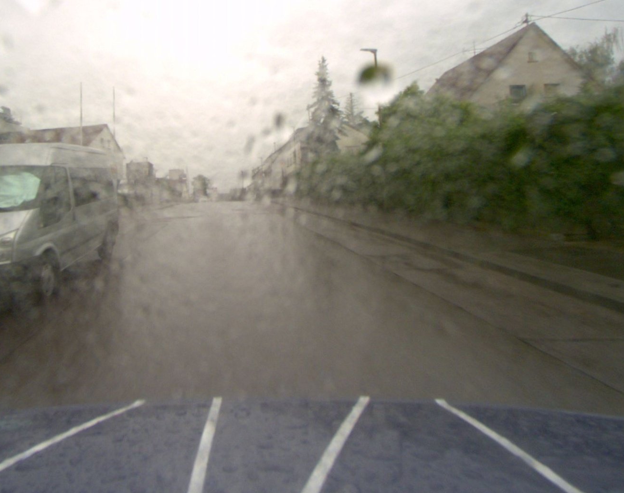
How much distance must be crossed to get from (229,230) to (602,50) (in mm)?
41015

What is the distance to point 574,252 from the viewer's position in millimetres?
9231

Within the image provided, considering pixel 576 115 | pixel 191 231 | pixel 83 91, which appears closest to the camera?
pixel 576 115

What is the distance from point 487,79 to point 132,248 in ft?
82.0

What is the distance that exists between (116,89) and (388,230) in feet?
85.0

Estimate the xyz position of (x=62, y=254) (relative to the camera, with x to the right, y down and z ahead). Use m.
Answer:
(-3.67, 0.16, 5.86)

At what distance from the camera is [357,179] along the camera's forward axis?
19.4m

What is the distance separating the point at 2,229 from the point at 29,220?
0.38 metres

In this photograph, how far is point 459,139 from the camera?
38.5 feet

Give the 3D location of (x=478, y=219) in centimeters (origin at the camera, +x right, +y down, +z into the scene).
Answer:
(387, -76, 1173)

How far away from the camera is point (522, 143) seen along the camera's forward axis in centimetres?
970

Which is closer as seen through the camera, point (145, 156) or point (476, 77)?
point (476, 77)

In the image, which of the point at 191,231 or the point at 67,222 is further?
the point at 191,231

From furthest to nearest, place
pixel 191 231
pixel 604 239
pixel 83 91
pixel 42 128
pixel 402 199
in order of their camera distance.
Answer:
1. pixel 42 128
2. pixel 83 91
3. pixel 402 199
4. pixel 191 231
5. pixel 604 239

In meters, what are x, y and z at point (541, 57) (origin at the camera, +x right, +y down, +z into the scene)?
(13.56, -11.65, 28.64)

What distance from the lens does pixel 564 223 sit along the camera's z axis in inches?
368

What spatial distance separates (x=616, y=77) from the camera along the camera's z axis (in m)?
41.0

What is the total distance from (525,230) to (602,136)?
2.22 meters

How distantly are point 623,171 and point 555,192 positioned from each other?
312 centimetres

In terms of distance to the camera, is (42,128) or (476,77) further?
(42,128)

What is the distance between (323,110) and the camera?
3392cm

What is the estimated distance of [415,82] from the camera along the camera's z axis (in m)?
19.7

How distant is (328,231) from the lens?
14196mm
